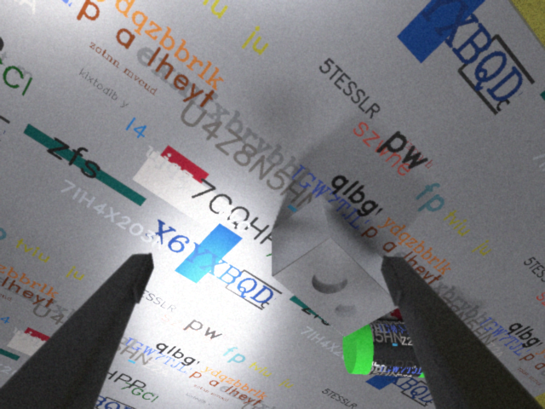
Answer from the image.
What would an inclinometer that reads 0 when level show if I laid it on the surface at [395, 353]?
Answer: 42 degrees
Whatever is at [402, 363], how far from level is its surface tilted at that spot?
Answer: 20 degrees
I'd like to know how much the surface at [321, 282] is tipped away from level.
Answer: 1 degree
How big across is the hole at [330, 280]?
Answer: 2.6 centimetres
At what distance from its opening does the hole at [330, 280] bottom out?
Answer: 0.4 centimetres
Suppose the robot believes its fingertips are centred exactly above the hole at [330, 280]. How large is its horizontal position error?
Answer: 10.5 centimetres
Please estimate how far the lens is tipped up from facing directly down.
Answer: 32 degrees
